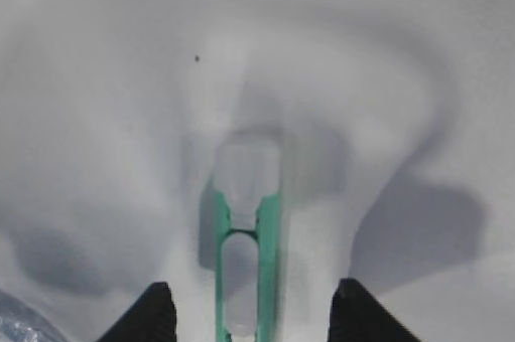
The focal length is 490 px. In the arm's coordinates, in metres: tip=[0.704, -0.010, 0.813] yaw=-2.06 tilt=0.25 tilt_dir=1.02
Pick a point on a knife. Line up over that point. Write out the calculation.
Knife: pixel (246, 322)
Going straight down, the gripper lands at: (249, 290)
Error right in the image ≈ -0.001 m
Error up in the image ≈ -0.009 m
Image right, in the arm's axes = (cos(yaw), sin(yaw)) = (cos(-2.06), sin(-2.06)) = (-0.470, -0.883)
Image up, in the arm's axes = (-sin(yaw), cos(yaw)) = (0.883, -0.470)
Move = error right × image right + error up × image up = -0.001 × (-0.470, -0.883) + (-0.009) × (0.883, -0.470) = (-0.007, 0.005) m
New position = tip + move = (0.704, -0.010) + (-0.007, 0.005) = (0.697, -0.005) m
Length of the move = √((-0.007)² + 0.005²) = 0.009 m
Lined up to begin with (within 0.02 m)? 0.009 < 0.02, so yes
